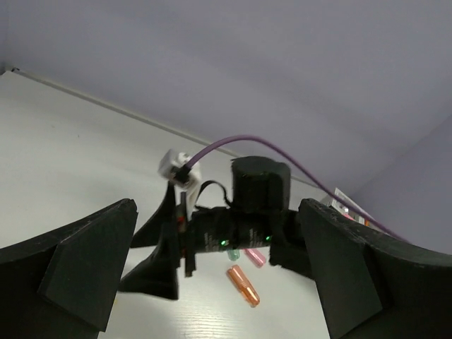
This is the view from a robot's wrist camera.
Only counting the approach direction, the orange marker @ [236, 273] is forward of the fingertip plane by 4 inches.
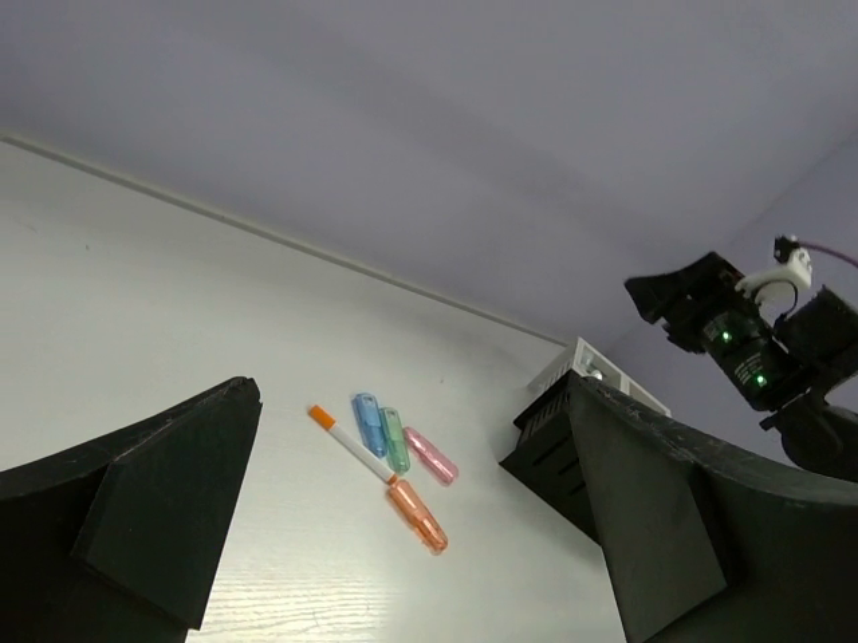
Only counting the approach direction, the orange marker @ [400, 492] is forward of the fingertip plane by 5 inches.
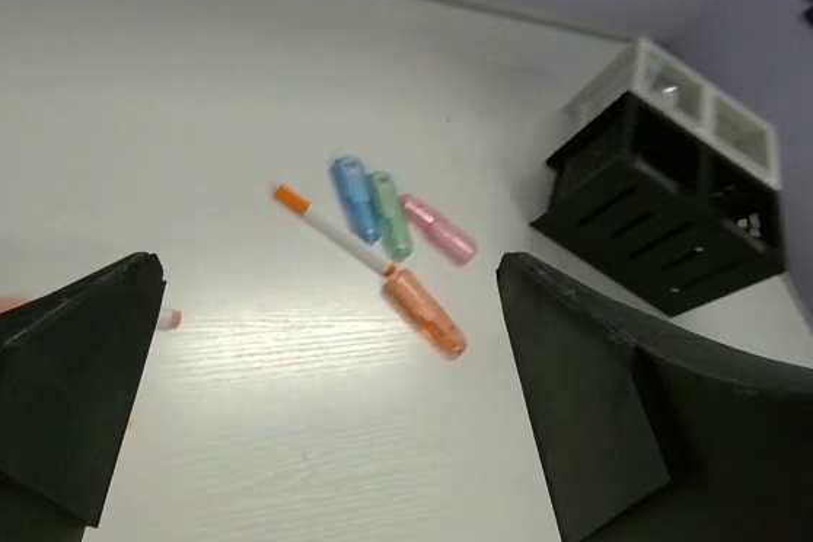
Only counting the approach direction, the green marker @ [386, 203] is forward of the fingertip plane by 10 inches.
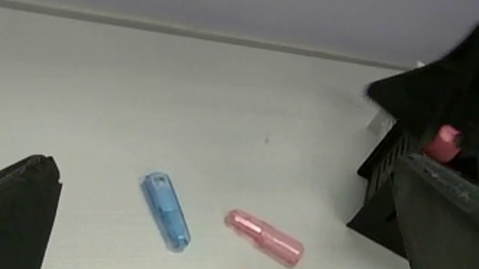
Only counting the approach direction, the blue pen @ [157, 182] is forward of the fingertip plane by 9 inches.
